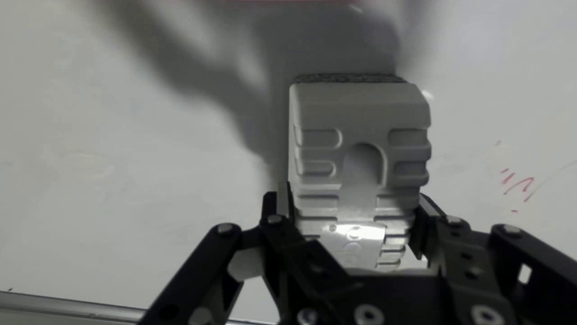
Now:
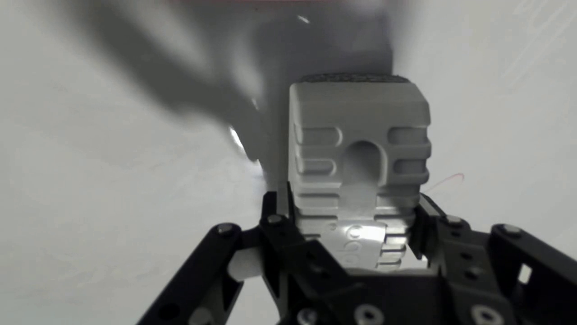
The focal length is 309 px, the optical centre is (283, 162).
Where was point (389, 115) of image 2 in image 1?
moved
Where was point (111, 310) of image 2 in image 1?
hidden
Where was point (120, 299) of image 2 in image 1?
hidden
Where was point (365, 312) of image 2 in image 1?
on the gripper
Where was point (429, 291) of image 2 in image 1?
on the gripper
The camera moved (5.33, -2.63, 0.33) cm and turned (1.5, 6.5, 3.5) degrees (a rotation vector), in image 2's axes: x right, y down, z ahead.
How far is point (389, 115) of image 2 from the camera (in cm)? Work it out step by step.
Same point in image 1: it moved, so can't triangulate
Depth ≈ 12.8 cm
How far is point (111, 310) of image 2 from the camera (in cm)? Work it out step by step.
Same point in image 1: hidden, so can't triangulate
Depth ≈ 23.7 cm
